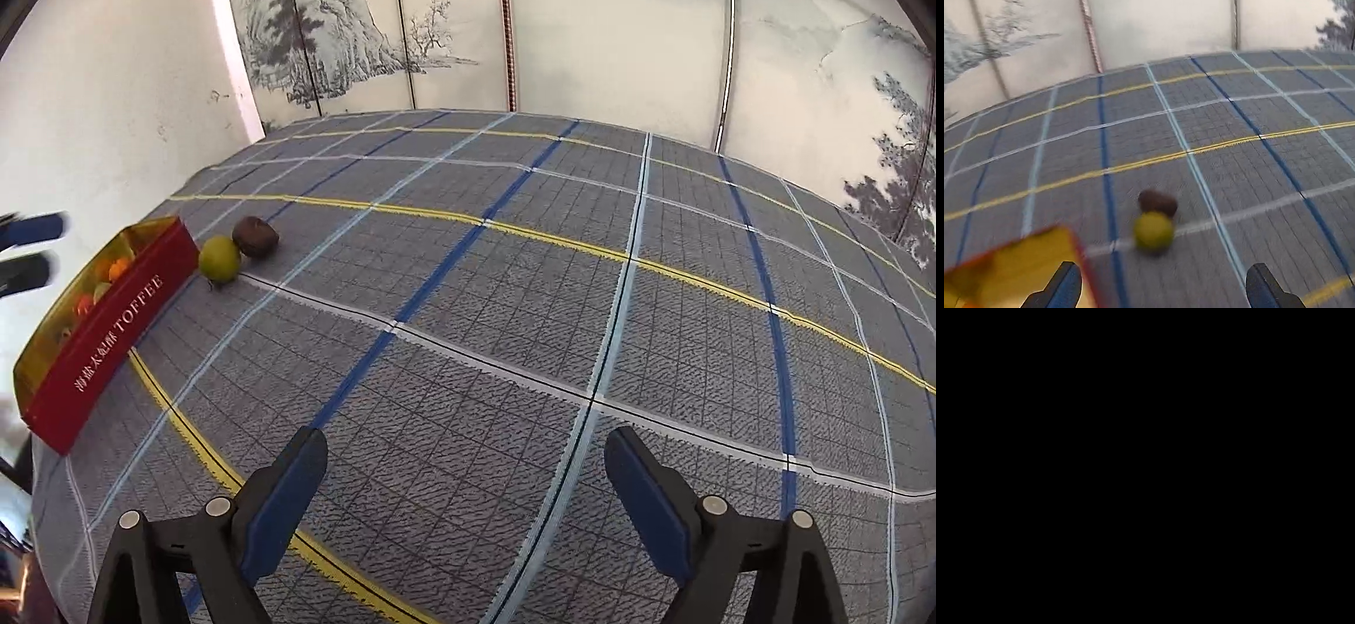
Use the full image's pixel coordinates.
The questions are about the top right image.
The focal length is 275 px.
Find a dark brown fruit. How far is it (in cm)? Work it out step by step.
Position in the image: (1158, 202)
Endpoints: (1138, 199), (1177, 206)
Span in the image = sqrt((1177 - 1138)**2 + (206 - 199)**2) = 40 px
Actual span ~ 3.9 cm
Depth = focal length * actual span / span in the image = 275 * 3.9 / 40 = 26.8 cm
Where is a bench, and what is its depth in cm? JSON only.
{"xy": [1250, 123], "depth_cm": 37.4}
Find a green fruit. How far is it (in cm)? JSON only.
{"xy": [1154, 231], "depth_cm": 23.4}
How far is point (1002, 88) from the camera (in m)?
0.975
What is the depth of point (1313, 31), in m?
0.776
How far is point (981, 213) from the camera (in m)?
0.315
